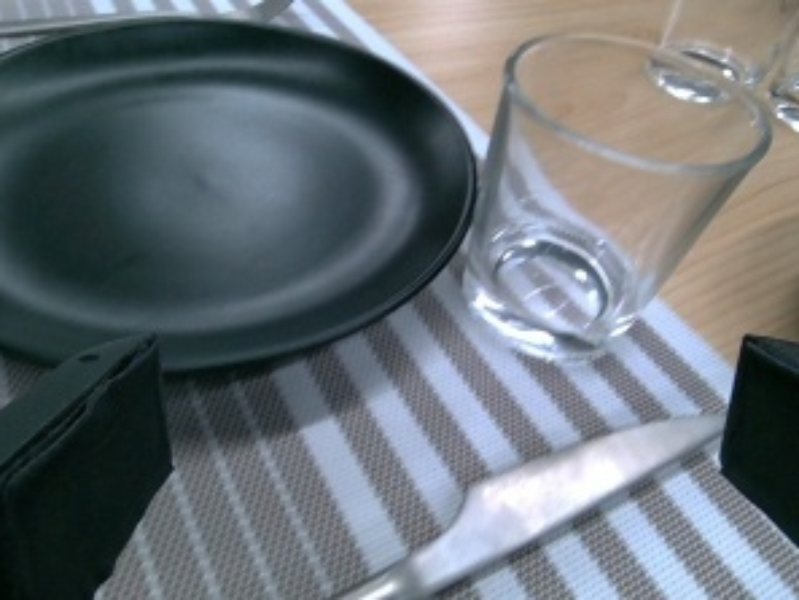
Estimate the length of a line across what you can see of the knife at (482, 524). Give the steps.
Physical span ≈ 1.8 cm
Edges: (467, 497), (501, 558)
Span in pixels = sqrt((501 - 467)^2 + (558 - 497)^2) = 70 px
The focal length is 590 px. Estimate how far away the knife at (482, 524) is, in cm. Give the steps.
Depth = focal length * physical span / span in pixels = 590 * 1.8 / 70 = 15.2 cm
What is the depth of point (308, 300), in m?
0.200
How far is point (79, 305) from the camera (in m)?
0.187
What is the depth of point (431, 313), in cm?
21.4
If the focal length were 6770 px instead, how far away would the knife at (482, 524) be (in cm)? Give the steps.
Depth = focal length * physical span / span in pixels = 6770 * 1.8 / 70 = 174.1 cm
